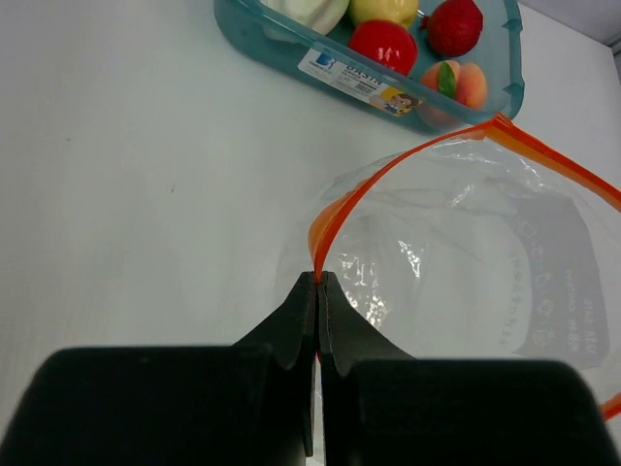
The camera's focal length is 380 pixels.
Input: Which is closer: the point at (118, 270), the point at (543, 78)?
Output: The point at (118, 270)
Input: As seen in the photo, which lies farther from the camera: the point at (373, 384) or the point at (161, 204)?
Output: The point at (161, 204)
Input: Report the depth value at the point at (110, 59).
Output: ~32.3 centimeters
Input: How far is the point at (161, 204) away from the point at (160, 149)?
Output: ~4.9 centimeters
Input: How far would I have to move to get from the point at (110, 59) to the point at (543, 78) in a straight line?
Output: ~61.3 centimeters
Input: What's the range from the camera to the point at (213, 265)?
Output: ~31.4 centimeters
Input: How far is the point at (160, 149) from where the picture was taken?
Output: ~32.1 centimeters
